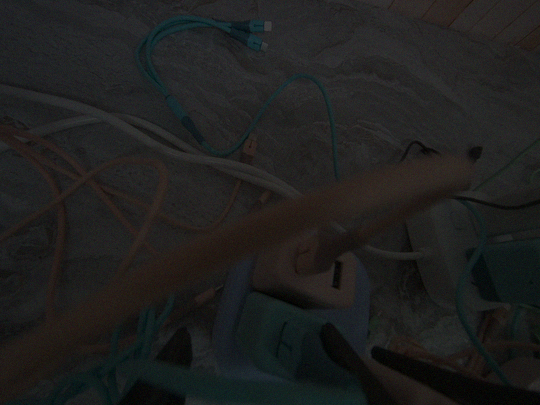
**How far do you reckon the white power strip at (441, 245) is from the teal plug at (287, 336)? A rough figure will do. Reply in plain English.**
Approximately 18 cm.

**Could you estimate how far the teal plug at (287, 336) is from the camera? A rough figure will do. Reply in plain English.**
Looks like 9 cm.

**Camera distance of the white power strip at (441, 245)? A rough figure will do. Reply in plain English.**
It's roughly 20 cm from the lens.

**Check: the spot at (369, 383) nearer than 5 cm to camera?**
nope

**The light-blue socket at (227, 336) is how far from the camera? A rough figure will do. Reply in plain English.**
11 cm, roughly.

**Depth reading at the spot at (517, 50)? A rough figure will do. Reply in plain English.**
45 cm.

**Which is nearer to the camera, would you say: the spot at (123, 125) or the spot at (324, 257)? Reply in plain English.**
The spot at (324, 257) is closer.

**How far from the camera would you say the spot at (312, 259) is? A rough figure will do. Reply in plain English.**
The camera is 9 cm from the spot at (312, 259).

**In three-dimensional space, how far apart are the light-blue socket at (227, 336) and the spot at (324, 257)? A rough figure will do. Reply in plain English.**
Close to 7 cm.

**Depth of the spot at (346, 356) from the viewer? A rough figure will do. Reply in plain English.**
Roughly 7 cm from the viewpoint.

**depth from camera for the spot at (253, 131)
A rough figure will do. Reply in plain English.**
21 cm or so.

